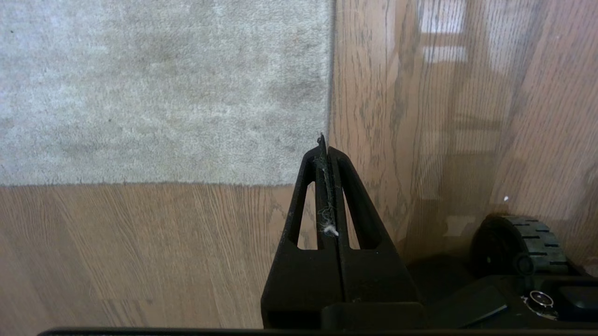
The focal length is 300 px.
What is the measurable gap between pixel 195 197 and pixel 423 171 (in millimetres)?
393

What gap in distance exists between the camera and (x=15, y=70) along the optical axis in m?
0.44

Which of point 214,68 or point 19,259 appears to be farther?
point 19,259

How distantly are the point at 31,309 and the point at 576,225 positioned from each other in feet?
3.69

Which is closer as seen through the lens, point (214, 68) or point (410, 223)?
point (214, 68)

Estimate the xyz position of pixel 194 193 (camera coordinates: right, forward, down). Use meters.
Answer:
(-0.183, 0.527, 0.035)

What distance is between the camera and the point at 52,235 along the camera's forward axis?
581 millimetres

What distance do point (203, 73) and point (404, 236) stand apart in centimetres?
43.8

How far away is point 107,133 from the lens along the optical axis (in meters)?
0.48

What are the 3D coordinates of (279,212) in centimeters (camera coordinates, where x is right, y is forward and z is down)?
(-3.5, 54.1, 6.9)

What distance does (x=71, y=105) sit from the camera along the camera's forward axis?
0.46 m

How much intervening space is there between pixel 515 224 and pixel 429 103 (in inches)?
8.90

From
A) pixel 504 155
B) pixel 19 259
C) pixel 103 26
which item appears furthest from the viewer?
pixel 19 259

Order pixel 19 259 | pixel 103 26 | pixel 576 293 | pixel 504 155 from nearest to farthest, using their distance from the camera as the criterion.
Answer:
1. pixel 576 293
2. pixel 103 26
3. pixel 504 155
4. pixel 19 259

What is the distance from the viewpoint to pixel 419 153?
0.49 m

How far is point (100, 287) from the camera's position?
63.6 centimetres

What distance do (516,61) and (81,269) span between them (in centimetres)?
85.8

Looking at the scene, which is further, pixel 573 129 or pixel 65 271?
pixel 65 271

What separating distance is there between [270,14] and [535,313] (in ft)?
1.49

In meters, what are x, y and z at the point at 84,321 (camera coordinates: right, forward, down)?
(-0.488, 0.682, 0.338)

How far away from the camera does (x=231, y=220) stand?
21.67 inches

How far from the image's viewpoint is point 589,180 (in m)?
0.50

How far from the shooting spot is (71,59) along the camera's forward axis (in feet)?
1.41
